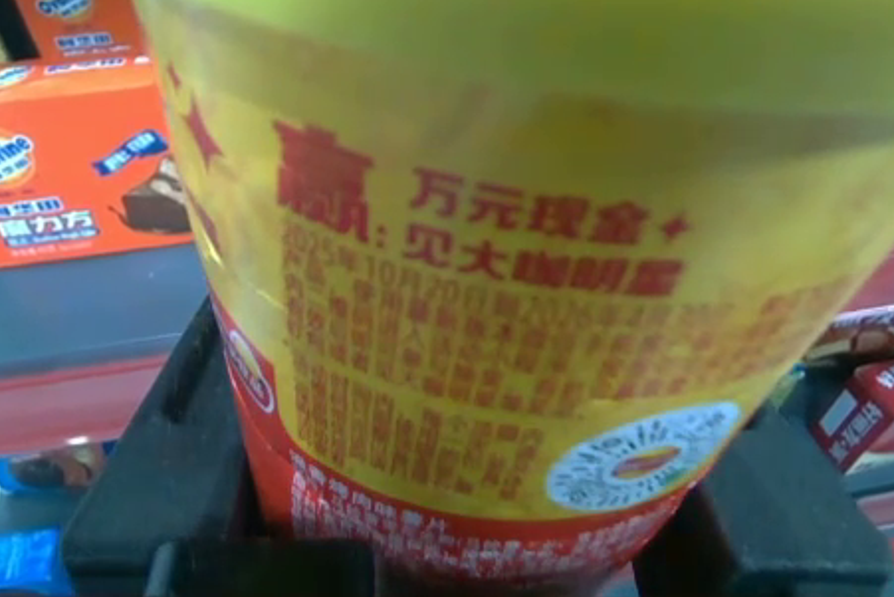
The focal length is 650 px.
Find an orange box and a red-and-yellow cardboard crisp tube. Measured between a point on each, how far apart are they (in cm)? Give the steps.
Orange box: pixel (38, 135), depth ≈ 30.0 cm
Red-and-yellow cardboard crisp tube: pixel (575, 127), depth ≈ 3.7 cm
Offset across the image ≈ 17.6 cm
Depth offset = 30.0 - 3.7 = 26.3 cm
Straight-line distance = √(offset across the image² + depth offset²) = √(17.6² + 26.3²) = 31.6 cm
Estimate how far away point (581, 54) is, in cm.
3.4
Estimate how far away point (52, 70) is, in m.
0.298
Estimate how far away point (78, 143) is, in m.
0.305
